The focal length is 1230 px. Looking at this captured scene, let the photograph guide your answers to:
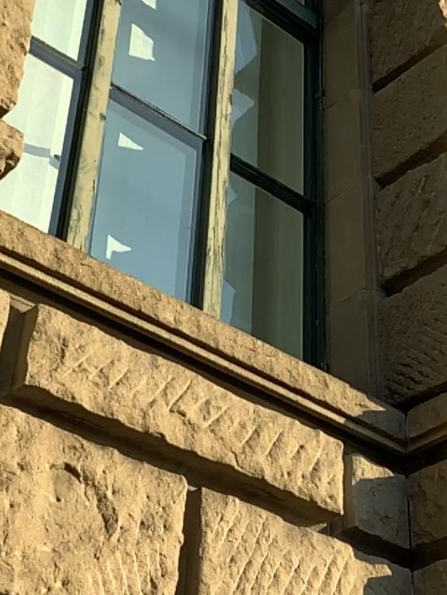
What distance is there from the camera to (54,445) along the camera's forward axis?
9.84ft

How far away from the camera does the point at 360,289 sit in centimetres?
434

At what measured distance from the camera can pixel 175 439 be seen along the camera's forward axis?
3.26 m

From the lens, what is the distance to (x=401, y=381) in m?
3.94

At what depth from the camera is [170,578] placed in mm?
3074

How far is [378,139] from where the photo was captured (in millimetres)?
4625

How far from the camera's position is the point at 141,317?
11.1 feet
